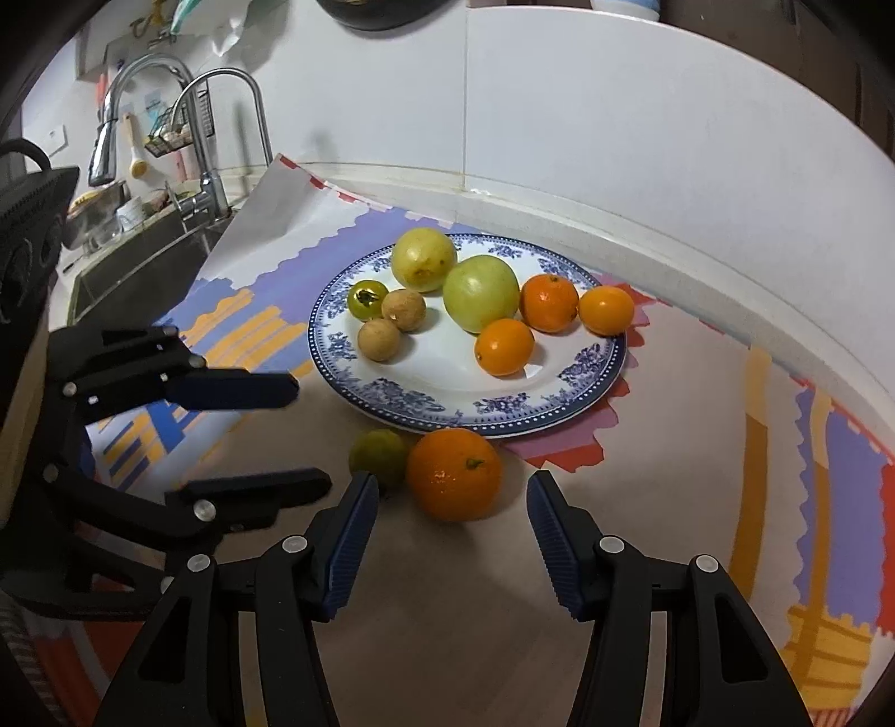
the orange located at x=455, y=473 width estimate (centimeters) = 4
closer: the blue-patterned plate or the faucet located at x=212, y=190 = blue-patterned plate
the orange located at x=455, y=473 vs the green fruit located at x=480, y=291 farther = green fruit
